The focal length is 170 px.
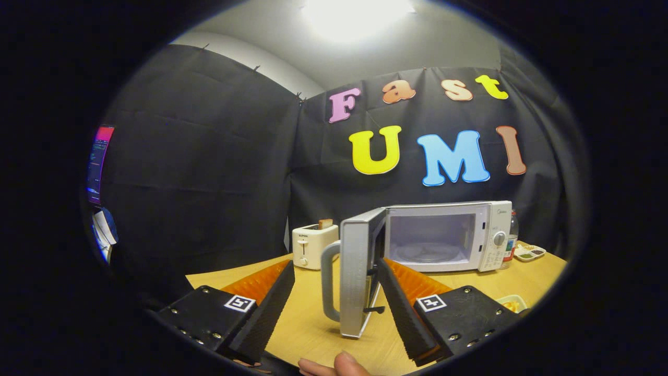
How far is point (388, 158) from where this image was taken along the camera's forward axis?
2.785 feet

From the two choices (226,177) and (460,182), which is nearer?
(460,182)

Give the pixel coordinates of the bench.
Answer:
[308,324]

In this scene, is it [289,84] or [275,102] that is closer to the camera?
[275,102]

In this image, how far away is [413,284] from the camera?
0.096m

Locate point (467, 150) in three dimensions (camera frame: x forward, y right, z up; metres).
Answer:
(0.625, 0.616, 0.246)

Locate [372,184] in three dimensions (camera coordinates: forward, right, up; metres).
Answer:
(0.874, 0.176, 0.064)

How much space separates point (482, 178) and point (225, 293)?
2.965ft

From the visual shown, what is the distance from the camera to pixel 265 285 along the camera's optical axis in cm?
9.6

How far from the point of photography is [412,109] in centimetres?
80.6

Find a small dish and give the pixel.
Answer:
(511, 299)

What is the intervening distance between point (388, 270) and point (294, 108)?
141.9cm

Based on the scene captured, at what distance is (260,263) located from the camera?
0.573m

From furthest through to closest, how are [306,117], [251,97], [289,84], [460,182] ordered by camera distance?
[289,84] > [306,117] > [251,97] > [460,182]

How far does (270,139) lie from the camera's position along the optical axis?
39.00 inches

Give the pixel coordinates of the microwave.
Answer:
(449, 235)

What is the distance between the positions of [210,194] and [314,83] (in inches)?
88.98

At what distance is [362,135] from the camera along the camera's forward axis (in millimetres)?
946

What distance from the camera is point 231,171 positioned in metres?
0.782

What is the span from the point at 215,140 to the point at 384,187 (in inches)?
37.19
